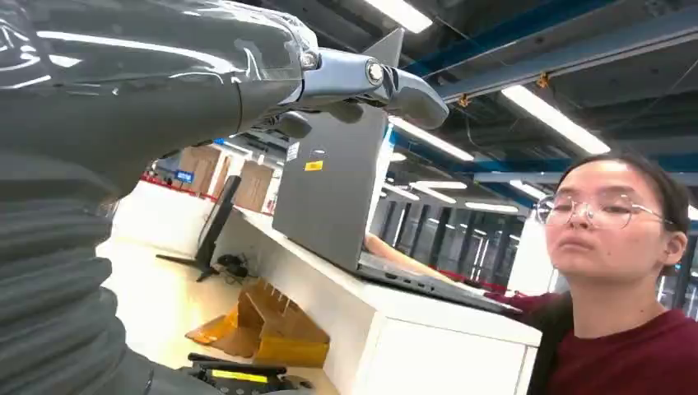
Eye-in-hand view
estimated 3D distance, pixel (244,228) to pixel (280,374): 1230 mm
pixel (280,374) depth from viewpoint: 509 mm
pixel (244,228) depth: 1663 mm
